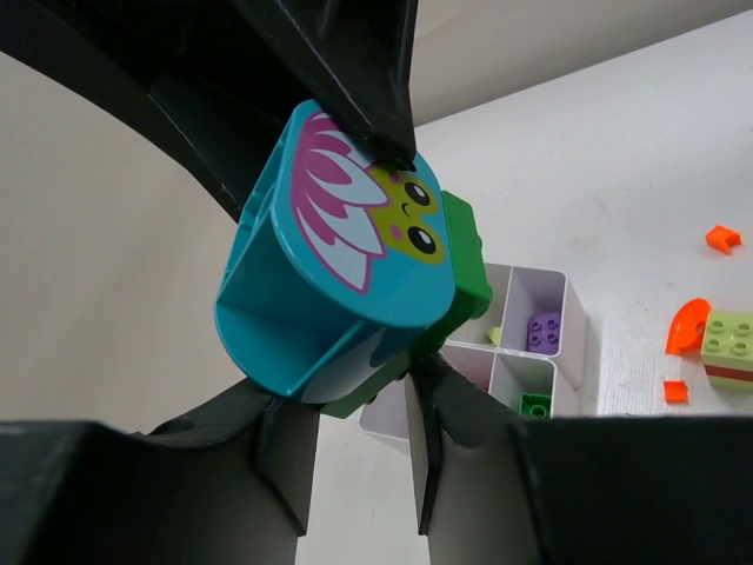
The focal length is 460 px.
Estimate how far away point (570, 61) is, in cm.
76.4
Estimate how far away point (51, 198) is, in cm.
51.0
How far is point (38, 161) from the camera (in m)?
0.502
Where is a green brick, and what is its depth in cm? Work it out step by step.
Location: (727, 336)
Opposite edges: (727, 312), (727, 367)
Size in the image = 367 - 312 = 55 px
Actual size ≈ 4.2 cm
Distance from the camera = focal length · actual size / size in the image = 460 · 4.2 / 55 = 35.1 cm
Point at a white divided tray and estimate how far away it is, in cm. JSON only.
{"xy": [508, 371], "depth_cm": 42.7}
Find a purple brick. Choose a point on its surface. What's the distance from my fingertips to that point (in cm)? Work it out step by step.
Where the fingertips would meet: pixel (361, 339), depth ≈ 14.9 cm
Purple brick: pixel (545, 324), depth ≈ 45.3 cm
Forward = object depth - fingertip depth = 45.3 - 14.9 = 30.4 cm
Right of the fingertips ≈ 16.9 cm
Down from the fingertips ≈ 1.8 cm
Distance = √(forward² + right² + down²) = √(30.4² + 16.9² + 1.8²) = 34.8 cm
